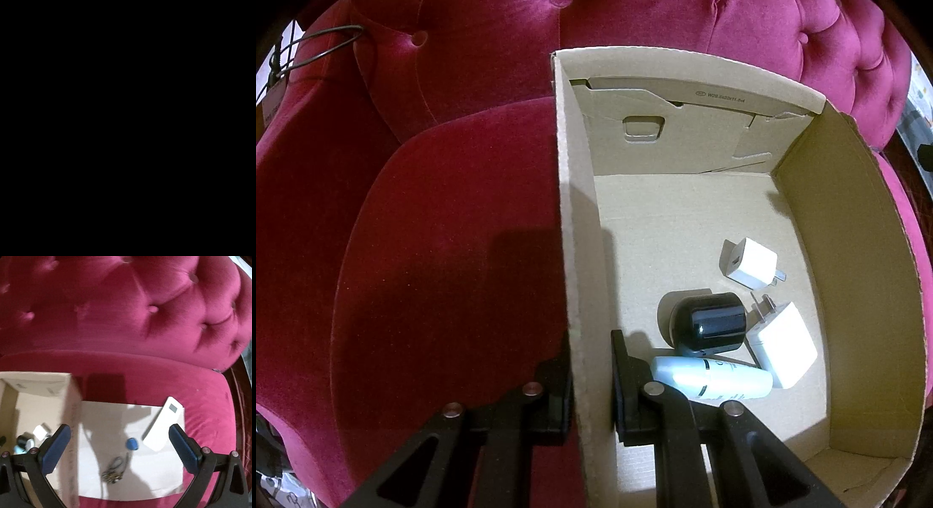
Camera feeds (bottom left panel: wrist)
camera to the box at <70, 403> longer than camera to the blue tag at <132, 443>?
No

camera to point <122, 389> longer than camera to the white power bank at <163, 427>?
Yes

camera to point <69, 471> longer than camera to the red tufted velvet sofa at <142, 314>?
No

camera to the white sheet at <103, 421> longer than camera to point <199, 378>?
No

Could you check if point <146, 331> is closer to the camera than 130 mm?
No

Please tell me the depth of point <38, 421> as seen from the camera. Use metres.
~0.227 m

